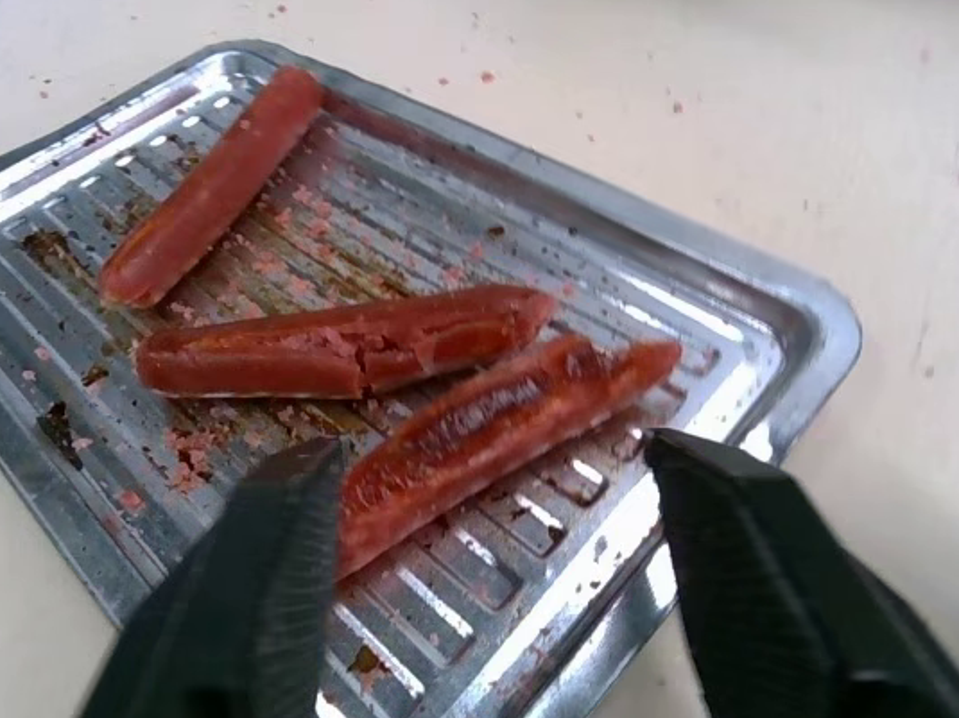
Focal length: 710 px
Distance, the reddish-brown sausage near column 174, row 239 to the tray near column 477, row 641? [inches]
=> Somewhere around 4.9 inches.
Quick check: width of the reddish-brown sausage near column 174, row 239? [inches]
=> 0.6 inches, roughly.
